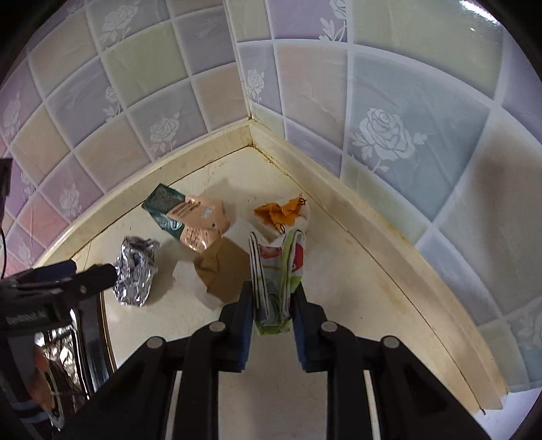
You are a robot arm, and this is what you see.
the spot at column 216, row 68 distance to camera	21.4 cm
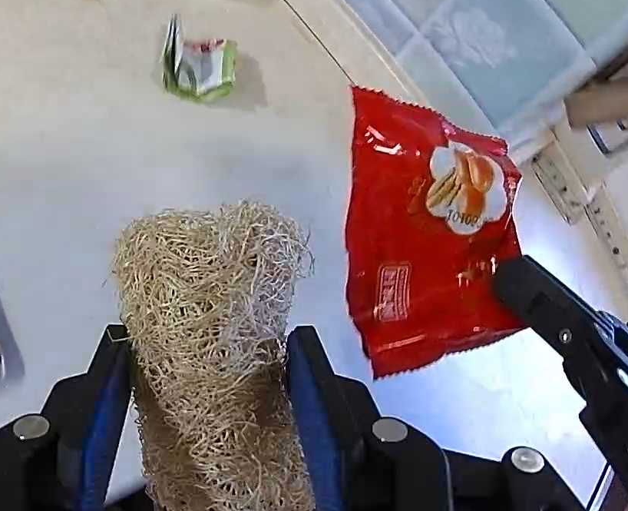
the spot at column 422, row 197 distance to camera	15.7 cm
